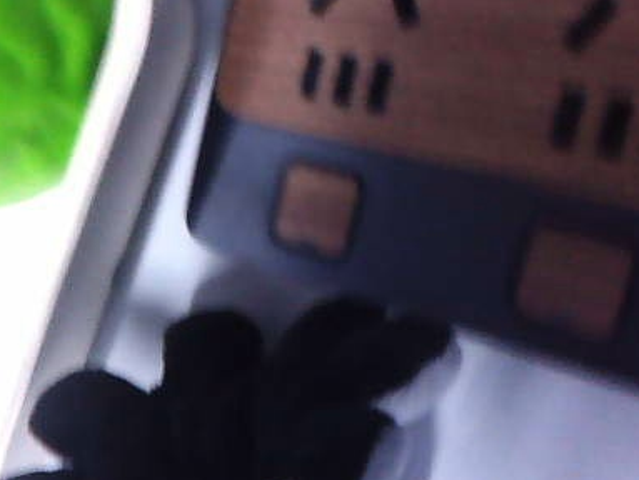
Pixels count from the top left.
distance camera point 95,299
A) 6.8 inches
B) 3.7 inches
A) 6.8 inches

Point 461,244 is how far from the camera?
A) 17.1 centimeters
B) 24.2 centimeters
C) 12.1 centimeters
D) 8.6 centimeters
C) 12.1 centimeters

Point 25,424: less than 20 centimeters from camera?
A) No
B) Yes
B) Yes

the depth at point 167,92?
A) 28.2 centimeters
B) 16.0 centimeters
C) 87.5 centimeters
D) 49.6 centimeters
B) 16.0 centimeters

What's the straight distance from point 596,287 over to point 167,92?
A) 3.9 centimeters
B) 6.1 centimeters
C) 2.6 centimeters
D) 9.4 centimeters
D) 9.4 centimeters

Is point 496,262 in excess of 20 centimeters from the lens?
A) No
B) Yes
A) No

